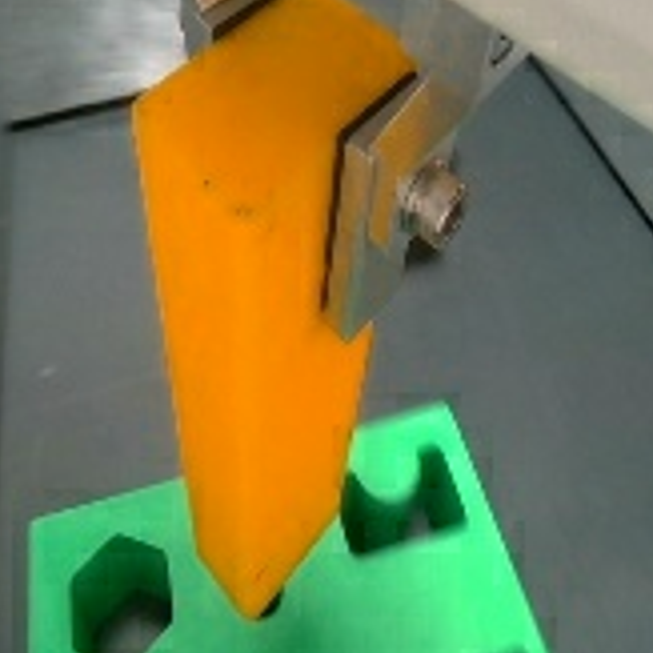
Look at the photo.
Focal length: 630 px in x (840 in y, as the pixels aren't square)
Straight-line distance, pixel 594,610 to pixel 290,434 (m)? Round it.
0.26 m
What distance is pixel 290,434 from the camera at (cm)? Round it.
17 cm
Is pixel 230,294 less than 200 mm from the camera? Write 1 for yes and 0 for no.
1
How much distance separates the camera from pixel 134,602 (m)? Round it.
0.33 m
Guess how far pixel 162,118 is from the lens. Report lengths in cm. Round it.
12 cm
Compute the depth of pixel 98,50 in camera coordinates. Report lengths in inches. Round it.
22 in
